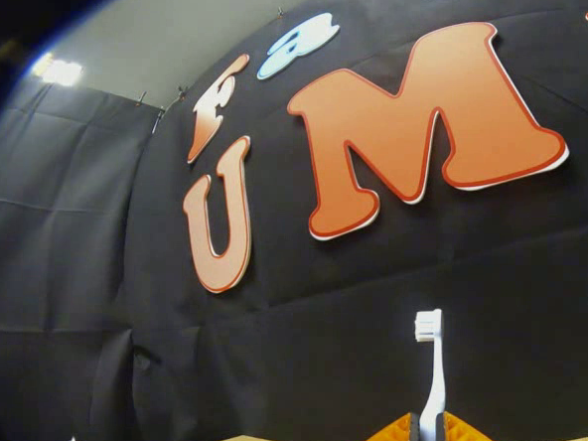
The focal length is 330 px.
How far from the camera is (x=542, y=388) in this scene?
8.86 inches

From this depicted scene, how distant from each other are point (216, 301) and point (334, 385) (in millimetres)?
338

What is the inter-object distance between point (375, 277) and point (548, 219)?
229 mm

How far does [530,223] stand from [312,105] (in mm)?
391

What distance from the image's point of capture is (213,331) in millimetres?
674

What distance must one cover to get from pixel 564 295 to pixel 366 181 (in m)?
0.295

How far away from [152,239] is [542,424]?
0.992 m

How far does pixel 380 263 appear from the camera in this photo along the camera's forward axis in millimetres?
394

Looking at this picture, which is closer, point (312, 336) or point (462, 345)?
point (462, 345)

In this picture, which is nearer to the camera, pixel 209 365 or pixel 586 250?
pixel 586 250

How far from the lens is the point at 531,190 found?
27.3 centimetres

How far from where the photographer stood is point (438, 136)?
353 mm

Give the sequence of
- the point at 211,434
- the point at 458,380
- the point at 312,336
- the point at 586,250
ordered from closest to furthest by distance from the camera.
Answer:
1. the point at 586,250
2. the point at 458,380
3. the point at 312,336
4. the point at 211,434

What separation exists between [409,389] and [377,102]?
450 mm

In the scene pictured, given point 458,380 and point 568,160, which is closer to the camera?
point 568,160

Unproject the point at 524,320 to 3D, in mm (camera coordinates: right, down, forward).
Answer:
(241, 117, 259)

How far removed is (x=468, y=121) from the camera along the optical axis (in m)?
0.328

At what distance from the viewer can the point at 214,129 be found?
2.437 feet

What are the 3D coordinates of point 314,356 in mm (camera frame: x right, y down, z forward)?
(21, 235, 461)

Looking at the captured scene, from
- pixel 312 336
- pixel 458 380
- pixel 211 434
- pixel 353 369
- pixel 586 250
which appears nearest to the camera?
pixel 586 250

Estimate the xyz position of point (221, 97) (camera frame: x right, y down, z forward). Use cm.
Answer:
(-21.3, -35.3, 75.7)

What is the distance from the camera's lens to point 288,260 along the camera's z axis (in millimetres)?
510

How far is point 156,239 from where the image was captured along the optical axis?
88.0cm
